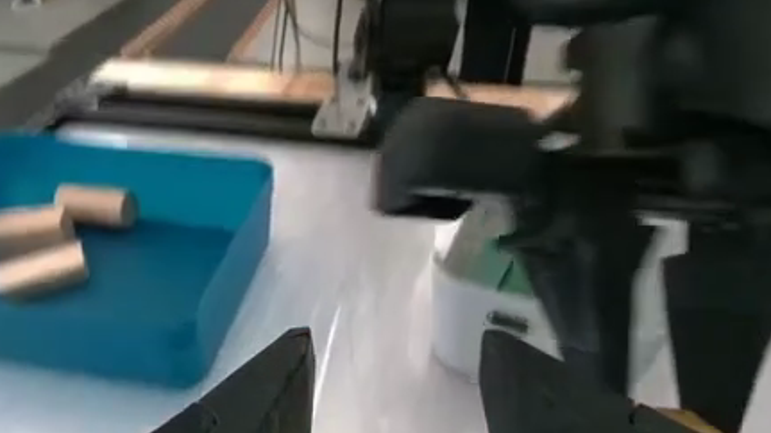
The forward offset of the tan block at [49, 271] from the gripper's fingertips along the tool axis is 297 millimetres.
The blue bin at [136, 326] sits 251 millimetres from the gripper's fingertips.
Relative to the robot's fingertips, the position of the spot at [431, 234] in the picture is higher.
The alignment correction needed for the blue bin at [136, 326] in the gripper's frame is 129 millimetres left and 94 millimetres down.
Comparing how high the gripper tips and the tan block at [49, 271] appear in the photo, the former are lower.
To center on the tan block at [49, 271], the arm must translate left.
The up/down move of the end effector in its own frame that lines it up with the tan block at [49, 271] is 102 millimetres down.
